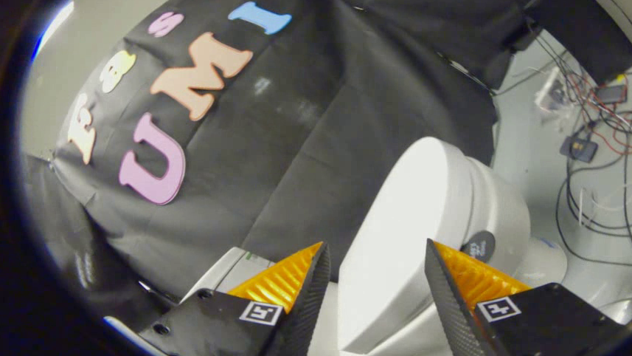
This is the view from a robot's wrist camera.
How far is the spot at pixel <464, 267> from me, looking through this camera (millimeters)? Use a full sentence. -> From where the picture was taken, the spot at pixel <464, 267> is about 102 mm away.
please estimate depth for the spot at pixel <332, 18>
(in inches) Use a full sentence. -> The spot at pixel <332, 18> appears at a camera distance of 30.4 in.
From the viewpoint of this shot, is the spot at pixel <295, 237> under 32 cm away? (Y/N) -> N
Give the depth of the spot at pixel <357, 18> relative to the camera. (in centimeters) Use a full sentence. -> The spot at pixel <357, 18> has a depth from the camera of 74.3 cm.
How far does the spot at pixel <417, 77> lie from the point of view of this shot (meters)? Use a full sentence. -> The estimated depth of the spot at pixel <417, 77> from the camera is 0.727 m.
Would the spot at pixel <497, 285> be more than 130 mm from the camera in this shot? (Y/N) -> N
